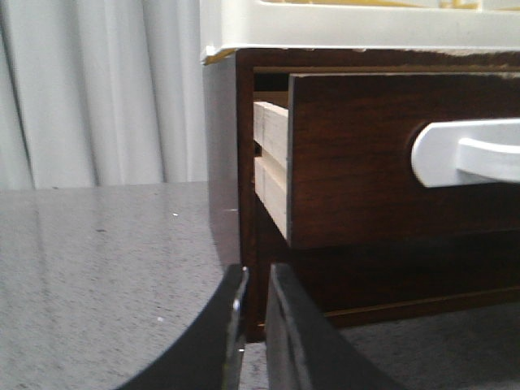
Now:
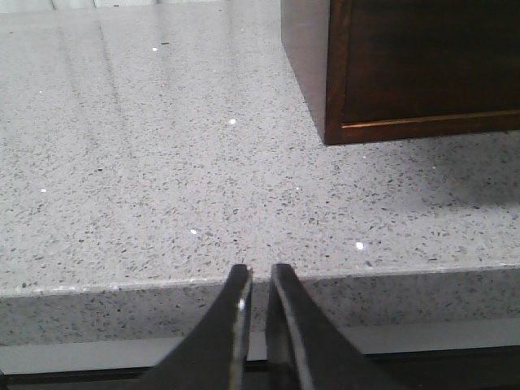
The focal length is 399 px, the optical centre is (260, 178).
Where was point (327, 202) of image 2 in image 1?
out of view
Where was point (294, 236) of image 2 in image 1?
out of view
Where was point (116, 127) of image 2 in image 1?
[42, 330]
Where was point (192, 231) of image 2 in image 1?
out of view
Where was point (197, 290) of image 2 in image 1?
out of view
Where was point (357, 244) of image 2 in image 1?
out of view
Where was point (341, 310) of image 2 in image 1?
out of view
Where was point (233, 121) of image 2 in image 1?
[160, 318]
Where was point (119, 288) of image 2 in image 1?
out of view
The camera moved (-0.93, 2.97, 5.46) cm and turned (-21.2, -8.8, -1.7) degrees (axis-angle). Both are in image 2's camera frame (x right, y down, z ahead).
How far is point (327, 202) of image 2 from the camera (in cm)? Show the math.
In image 1: out of view, so can't triangulate
Depth ≈ 23.1 cm
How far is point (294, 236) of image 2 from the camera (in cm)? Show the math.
In image 1: out of view, so can't triangulate
Depth ≈ 21.0 cm
